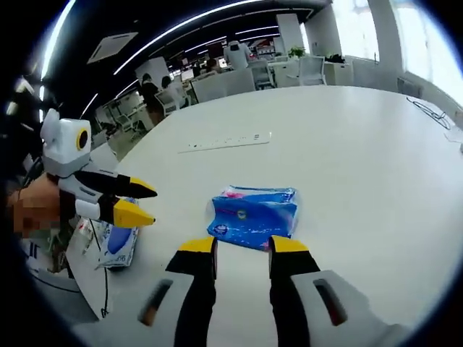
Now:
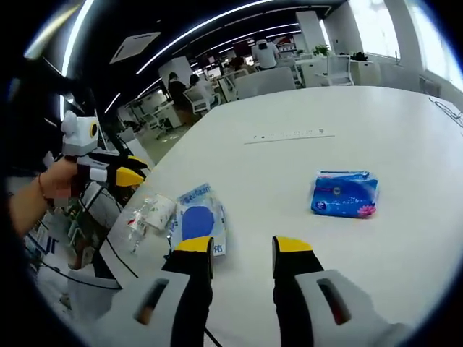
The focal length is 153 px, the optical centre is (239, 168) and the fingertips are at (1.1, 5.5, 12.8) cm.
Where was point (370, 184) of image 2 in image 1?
[288, 209]
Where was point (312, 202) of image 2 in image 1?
[211, 224]
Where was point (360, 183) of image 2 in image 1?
[273, 208]
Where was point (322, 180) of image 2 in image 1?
[220, 201]
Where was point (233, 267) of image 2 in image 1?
[137, 279]
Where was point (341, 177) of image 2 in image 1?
[254, 196]
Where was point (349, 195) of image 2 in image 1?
[257, 221]
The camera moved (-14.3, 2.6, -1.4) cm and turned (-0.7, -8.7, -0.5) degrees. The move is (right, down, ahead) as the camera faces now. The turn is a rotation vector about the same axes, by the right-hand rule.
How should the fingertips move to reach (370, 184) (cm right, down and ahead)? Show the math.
Same point in image 1: (288, 209)
Lens distortion: too large to triangulate
Depth by eye ≈ 20.2 cm
Right of the camera ≈ 24.0 cm
Down from the camera ≈ 3.0 cm
From the fingertips = (right, down, depth) − fingertips = (24.0, 3.0, 20.2) − (1.1, 5.5, 12.8) = (22.9, -2.5, 7.4) cm
Between the fingers? no
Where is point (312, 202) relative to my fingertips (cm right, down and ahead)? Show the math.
Same point in image 1: (211, 224)
Lens distortion: too large to triangulate
Depth by eye ≈ 25.2 cm
Right of the camera ≈ 13.2 cm
Down from the camera ≈ 6.2 cm
From the fingertips = (right, down, depth) − fingertips = (13.2, 6.2, 25.2) − (1.1, 5.5, 12.8) = (12.1, 0.7, 12.4) cm
Between the fingers? no
